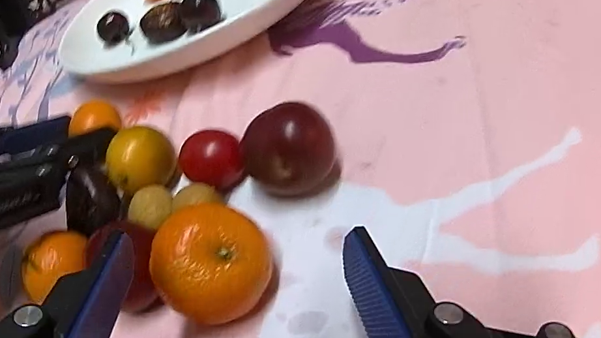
If you start at the tangerine at <210, 262> and move toward the red tomato at <210, 158> in the picture, do you go down or up?
=> up
To land on the dark plum at <289, 158>, should the tangerine at <210, 262> move up or down on screen?
=> up
Please say whether the dark plum at <289, 158> is narrow enough for gripper fingers that open to 50mm.
=> yes
Which way should someone move the tangerine at <210, 262> so it appears centred left-to-right in the photo, with the camera unchanged?
=> right
